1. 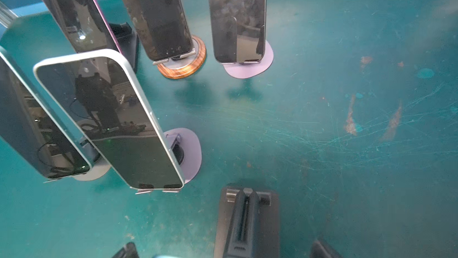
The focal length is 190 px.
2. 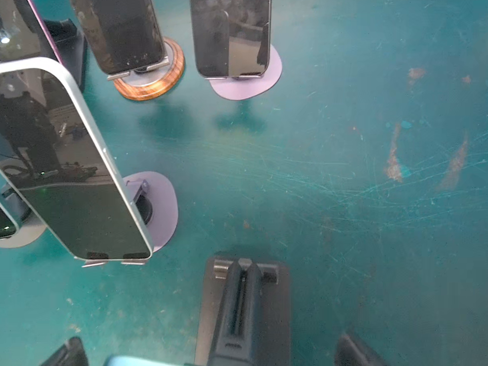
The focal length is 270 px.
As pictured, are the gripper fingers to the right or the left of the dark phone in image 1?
Right.
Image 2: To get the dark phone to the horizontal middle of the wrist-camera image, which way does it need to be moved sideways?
Right.
